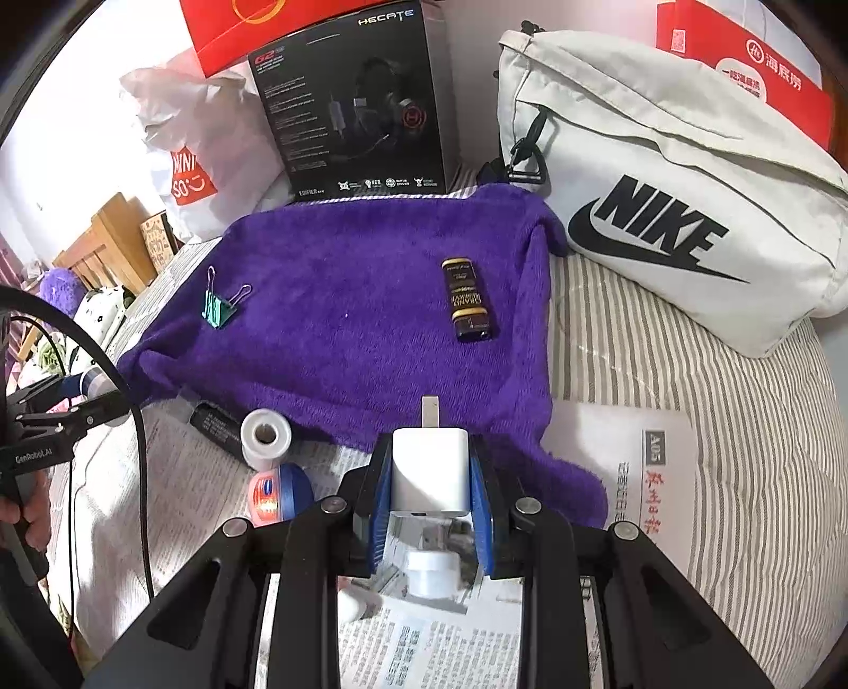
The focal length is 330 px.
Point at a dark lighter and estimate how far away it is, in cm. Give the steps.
Pixel: (469, 314)
Opposite edges: (450, 302), (481, 296)
Apparent span = √((481 - 450)² + (302 - 296)²) = 32 px
Physical span ≈ 2.2 cm
Depth = focal length × physical span / apparent span = 330 × 2.2 / 32 = 22.7 cm
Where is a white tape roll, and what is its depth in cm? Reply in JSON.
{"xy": [266, 431], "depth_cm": 15.8}
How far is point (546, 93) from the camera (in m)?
0.170
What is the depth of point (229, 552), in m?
0.055
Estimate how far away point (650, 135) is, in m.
0.146
